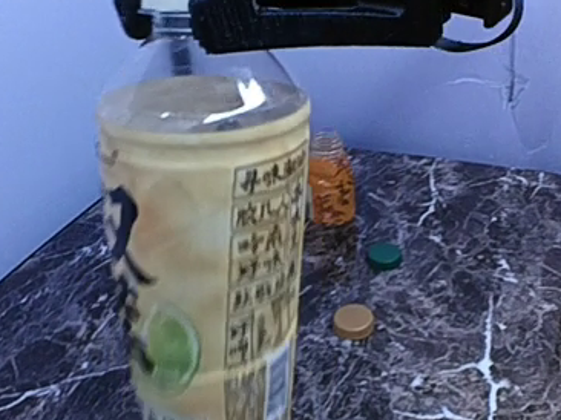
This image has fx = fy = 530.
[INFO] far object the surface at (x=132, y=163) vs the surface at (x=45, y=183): The surface at (x=45, y=183)
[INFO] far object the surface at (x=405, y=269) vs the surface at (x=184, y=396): The surface at (x=405, y=269)
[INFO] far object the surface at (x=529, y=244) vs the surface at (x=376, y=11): The surface at (x=529, y=244)
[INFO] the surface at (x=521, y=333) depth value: 18.5 inches
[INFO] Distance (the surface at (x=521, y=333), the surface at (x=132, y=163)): 17.7 inches
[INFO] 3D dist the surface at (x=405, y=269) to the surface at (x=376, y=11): 18.0 inches
